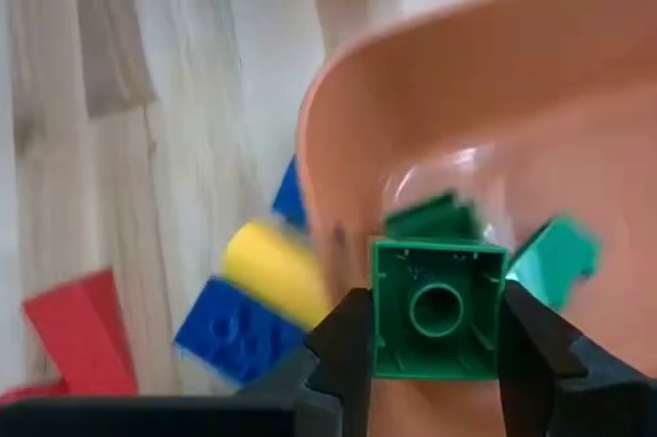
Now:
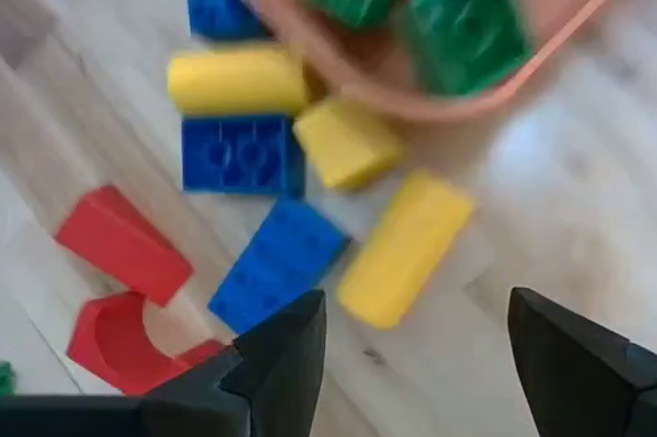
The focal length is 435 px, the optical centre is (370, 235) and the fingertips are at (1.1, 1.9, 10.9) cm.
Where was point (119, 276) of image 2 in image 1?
[61, 369]
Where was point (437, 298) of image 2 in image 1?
out of view
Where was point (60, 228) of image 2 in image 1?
[34, 299]
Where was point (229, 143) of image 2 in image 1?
[239, 325]
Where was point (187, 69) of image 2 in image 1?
[241, 243]
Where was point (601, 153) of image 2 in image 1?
out of view
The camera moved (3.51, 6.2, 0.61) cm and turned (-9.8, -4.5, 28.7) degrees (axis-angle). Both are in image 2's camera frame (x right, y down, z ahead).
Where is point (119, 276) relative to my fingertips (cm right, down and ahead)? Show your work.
In image 1: (61, 369)
Lens distortion: small
Corrected for the turn = (61, 369) rotated by (9.8, 4.5, -28.7) degrees = (198, 399)
Parallax in y = 399 - 276 = 123 px
Pixels from centre = 399 - 235 = 164 px
Depth = (focal length * move down - pixels from centre * move ahead) / parallax = (435 * 6.2 - 164 * 0.61) / 123 = (2697 - 100.04) / 123 = 2596.96 / 123 = 21.1 cm
Right of the camera = (x - centre x) * depth / focal length = (119 - 370) * 21.1 / 435 = -12.2 cm
Down from the camera = (y - centre y) * depth / focal length = (276 - 235) * 21.1 / 435 = 2.0 cm
From the fingertips = (right, down, depth) - fingertips = (-12.2, 2.0, 21.1) - (1.1, 1.9, 10.9) = (-13.3, 0.1, 10.2) cm
Would closing now pinch that exact spot? no
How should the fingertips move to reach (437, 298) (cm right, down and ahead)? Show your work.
In image 1: out of view, so can't triangulate
Depth by eye ≈ 18.6 cm
Right of the camera = (x - centre x) * depth / focal length = (437 - 370) * 18.6 / 435 = 2.9 cm
Down from the camera = (y - centre y) * depth / focal length = (298 - 235) * 18.6 / 435 = 2.7 cm
From the fingertips = (right, down, depth) - fingertips = (2.9, 2.7, 18.6) - (1.1, 1.9, 10.9) = (1.8, 0.8, 7.7) cm
Would closing now pinch that exact spot? no
